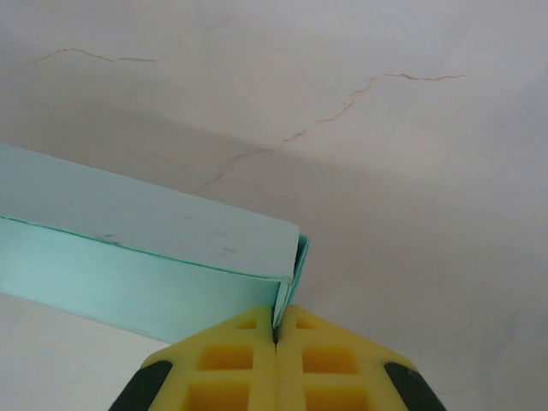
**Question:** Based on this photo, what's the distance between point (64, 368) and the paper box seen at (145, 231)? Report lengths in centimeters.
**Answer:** approx 15.0 centimeters

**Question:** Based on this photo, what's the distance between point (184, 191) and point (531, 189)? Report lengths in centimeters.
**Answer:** approx 23.2 centimeters

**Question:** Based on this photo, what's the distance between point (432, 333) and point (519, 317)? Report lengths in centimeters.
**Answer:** approx 5.5 centimeters

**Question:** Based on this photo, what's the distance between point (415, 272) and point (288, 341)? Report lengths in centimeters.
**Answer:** approx 15.7 centimeters

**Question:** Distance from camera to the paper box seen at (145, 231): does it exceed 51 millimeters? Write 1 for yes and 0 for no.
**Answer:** 1

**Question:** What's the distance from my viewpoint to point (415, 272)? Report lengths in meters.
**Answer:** Its depth is about 0.204 meters.

